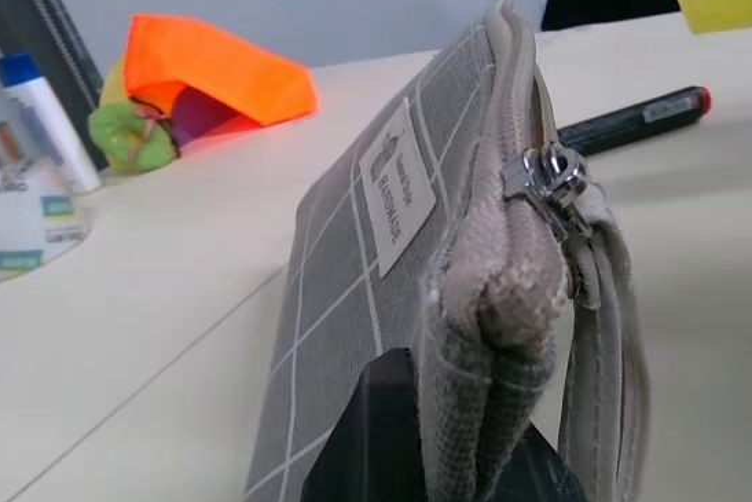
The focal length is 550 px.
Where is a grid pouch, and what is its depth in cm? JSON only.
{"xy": [356, 304], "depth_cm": 14.7}
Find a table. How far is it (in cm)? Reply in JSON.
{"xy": [107, 385], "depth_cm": 24.1}
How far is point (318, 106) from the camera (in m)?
0.58
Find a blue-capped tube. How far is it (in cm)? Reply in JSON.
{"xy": [47, 118], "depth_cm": 50.1}
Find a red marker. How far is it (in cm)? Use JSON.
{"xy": [637, 118], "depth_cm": 28.7}
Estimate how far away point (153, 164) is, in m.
0.54
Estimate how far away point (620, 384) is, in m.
0.10
